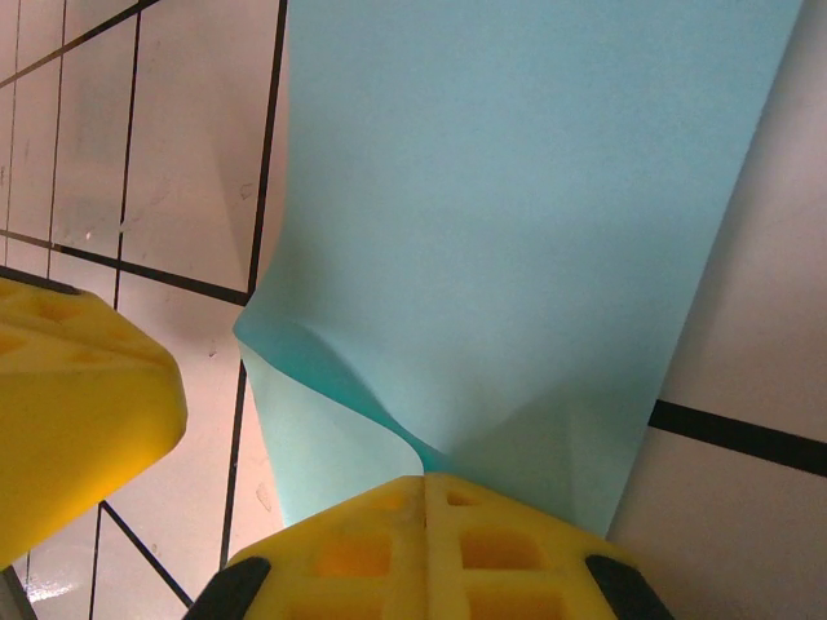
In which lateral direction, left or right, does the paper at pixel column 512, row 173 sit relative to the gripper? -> right
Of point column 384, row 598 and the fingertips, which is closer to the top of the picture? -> the fingertips
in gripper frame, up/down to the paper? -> 5.5 cm up
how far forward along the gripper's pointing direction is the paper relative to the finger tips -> 2.1 cm
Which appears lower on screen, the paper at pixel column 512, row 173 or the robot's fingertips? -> the robot's fingertips
